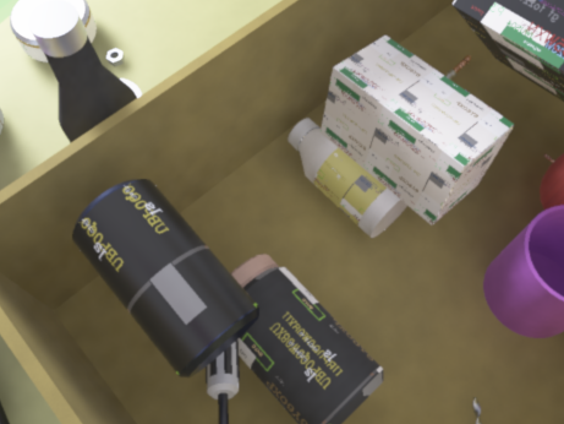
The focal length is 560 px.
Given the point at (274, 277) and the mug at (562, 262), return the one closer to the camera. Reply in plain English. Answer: Comparing the point at (274, 277) and the mug at (562, 262), the smaller distance from the camera belongs to the point at (274, 277).
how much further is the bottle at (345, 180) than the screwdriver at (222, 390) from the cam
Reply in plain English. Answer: The camera's distance to the bottle at (345, 180) is greater than its distance to the screwdriver at (222, 390) by 112 millimetres.
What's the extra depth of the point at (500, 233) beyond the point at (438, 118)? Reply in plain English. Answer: The front-to-back separation from the point at (438, 118) back to the point at (500, 233) is 104 millimetres.
